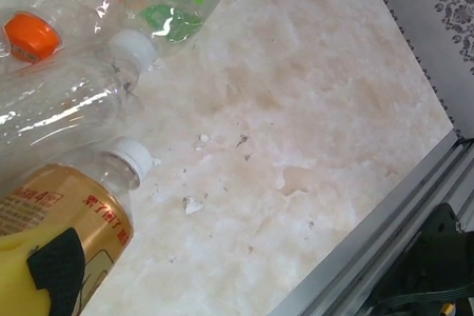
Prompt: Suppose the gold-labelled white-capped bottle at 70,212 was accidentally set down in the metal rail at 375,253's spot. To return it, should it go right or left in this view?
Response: left

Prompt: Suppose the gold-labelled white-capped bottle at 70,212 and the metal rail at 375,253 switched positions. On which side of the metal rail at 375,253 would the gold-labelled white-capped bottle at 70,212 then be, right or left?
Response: right

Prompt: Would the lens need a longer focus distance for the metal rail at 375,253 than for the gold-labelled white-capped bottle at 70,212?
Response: yes

